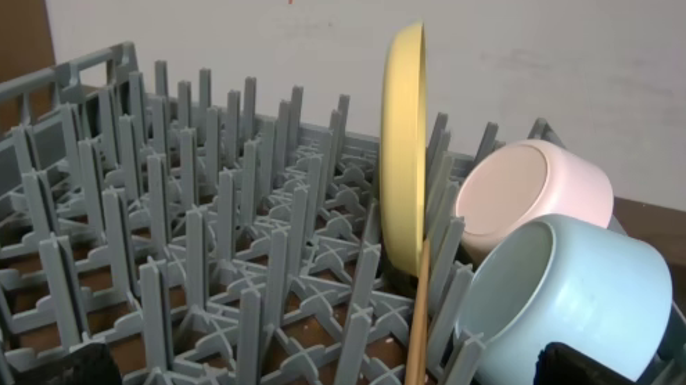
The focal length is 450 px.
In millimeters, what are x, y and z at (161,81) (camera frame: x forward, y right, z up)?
(527, -215, 132)

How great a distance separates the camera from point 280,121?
0.48 meters

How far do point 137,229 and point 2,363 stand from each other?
0.600 ft

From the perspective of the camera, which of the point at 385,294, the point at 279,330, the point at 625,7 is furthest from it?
the point at 625,7

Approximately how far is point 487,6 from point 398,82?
0.34 meters

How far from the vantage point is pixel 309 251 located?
1.222 ft

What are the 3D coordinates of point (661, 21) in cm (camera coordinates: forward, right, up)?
(50.8, 34.5, 18.5)

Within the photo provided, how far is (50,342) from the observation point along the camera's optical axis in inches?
10.57

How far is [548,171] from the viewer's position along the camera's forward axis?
31.8 centimetres

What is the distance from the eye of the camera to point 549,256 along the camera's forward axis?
0.22m

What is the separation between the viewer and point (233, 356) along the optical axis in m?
0.26

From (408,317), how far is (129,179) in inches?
11.16

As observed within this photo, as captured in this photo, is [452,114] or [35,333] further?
[452,114]

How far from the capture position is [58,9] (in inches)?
24.50

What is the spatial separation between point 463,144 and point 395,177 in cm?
36.9

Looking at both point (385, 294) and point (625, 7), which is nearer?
point (385, 294)

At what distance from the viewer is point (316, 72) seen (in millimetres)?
600

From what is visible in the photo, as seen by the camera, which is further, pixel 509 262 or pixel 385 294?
pixel 385 294

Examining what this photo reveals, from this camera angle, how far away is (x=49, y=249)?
0.714 ft

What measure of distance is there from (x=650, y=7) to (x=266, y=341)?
52.9cm

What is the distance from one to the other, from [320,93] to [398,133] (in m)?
0.38

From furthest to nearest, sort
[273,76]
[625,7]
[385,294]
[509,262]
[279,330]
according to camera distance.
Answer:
1. [273,76]
2. [625,7]
3. [385,294]
4. [279,330]
5. [509,262]

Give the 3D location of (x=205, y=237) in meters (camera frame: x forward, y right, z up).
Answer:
(0.280, -0.087, -0.029)
